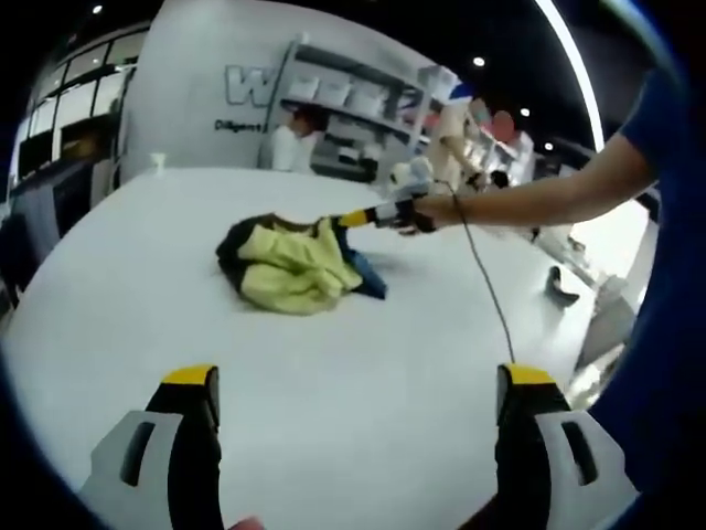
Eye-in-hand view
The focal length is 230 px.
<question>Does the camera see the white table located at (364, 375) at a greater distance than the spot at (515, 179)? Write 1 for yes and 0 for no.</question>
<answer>0</answer>
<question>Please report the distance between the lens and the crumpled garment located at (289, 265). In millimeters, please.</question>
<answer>314 mm</answer>
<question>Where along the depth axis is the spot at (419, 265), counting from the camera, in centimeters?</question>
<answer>52.3 cm</answer>
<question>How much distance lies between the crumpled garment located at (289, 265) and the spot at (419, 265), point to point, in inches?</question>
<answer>12.4 in</answer>
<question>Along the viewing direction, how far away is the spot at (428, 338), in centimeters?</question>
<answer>31.8 cm</answer>
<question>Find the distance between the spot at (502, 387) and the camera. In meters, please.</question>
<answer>0.089 m</answer>
